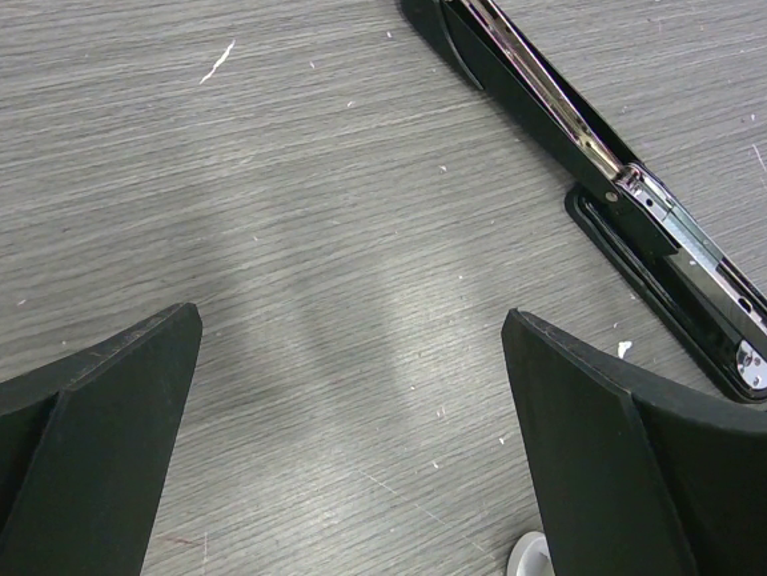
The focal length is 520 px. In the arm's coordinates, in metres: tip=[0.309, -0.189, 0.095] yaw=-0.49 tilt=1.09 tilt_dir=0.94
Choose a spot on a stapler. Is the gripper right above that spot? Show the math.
Stapler: at (722, 319)
Where the gripper would land: (303, 330)
Gap right in the picture ≈ 0.209 m
Gap up in the picture ≈ 0.008 m
Picture right, in the arm's axes = (cos(yaw), sin(yaw)) = (cos(-0.49), sin(-0.49)) = (0.882, -0.471)
Picture up, in the arm's axes = (-sin(yaw), cos(yaw)) = (0.471, 0.882)
Move = gap right × picture right + gap up × picture up = 0.209 × (0.882, -0.471) + 0.008 × (0.471, 0.882) = (0.188, -0.091) m
Goal = tip + move = (0.309, -0.189) + (0.188, -0.091) = (0.497, -0.280) m
Length of the move = √(0.188² + (-0.091)²) = 0.209 m
Lined up (within 0.02 m)? 0.209 ≥ 0.02, so no
